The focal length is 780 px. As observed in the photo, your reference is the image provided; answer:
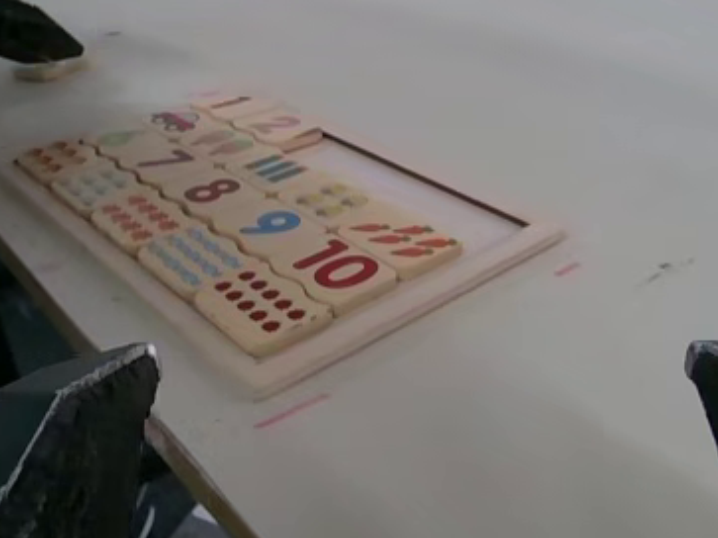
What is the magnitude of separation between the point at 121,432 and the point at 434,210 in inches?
8.48

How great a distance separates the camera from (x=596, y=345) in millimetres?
224

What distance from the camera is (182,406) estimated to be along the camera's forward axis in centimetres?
20.5

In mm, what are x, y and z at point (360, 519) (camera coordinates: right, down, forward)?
(0, 57, 172)

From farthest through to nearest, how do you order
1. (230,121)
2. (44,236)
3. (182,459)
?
(230,121) > (44,236) > (182,459)

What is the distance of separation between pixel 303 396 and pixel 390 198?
115mm

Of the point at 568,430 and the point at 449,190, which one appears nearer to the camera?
the point at 568,430

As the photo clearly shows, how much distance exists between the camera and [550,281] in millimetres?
253

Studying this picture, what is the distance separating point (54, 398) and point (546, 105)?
343 mm

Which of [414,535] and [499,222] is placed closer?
[414,535]

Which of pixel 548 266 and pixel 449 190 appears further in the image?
pixel 449 190

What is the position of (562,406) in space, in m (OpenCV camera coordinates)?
(0.053, 0.036, 0.202)

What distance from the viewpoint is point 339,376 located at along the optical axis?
215 millimetres

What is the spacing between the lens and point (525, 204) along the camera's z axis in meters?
0.297

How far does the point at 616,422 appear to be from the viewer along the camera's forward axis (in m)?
0.196

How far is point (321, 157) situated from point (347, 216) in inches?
2.53

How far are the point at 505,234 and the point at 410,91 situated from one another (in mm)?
150

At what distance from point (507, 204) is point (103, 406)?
0.750ft

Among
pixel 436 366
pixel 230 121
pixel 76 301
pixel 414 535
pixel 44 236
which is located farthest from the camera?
pixel 230 121

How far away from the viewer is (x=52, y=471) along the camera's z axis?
0.226 feet

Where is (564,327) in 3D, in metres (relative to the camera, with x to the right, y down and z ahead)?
(0.061, 0.018, 0.232)

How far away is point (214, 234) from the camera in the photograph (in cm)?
27.1

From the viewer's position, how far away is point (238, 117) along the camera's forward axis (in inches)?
14.26
